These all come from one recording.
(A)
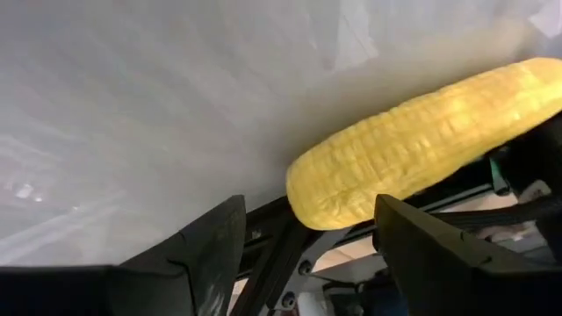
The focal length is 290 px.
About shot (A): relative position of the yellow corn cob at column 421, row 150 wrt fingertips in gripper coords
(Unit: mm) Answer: Move the gripper 46 mm to the right, 18 mm up and 14 mm forward.
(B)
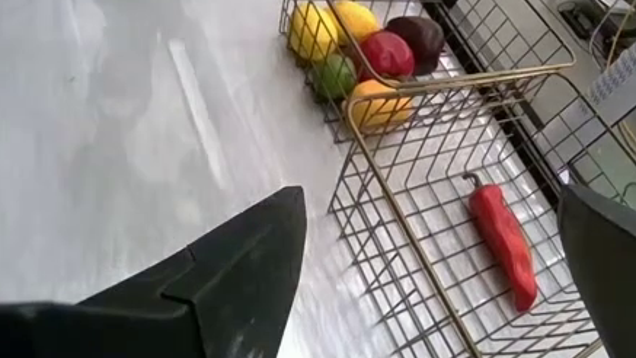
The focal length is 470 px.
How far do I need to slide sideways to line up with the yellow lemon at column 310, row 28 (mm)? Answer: Just about 93 mm to the left.
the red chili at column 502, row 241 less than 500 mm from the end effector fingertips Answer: Yes.
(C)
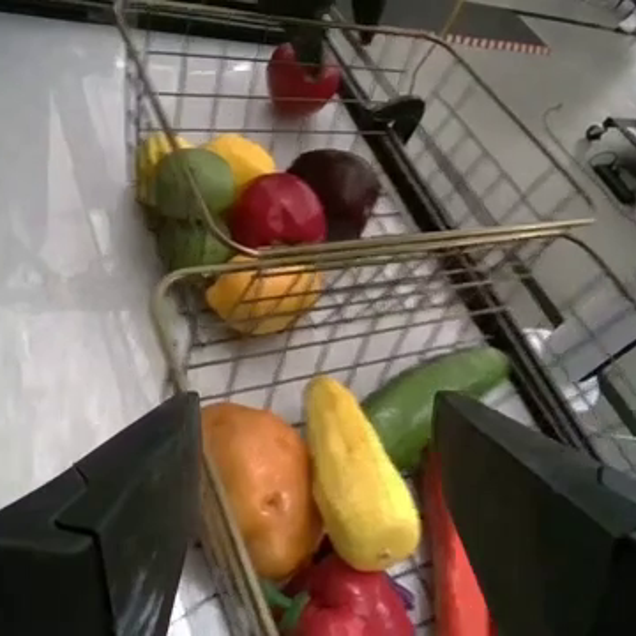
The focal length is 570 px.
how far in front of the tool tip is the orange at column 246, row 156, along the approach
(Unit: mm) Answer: About 353 mm along the axis.
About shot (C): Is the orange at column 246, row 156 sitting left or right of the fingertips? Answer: Left for the orange at column 246, row 156.
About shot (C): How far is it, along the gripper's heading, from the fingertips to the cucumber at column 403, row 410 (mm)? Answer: The cucumber at column 403, row 410 is 207 mm ahead.
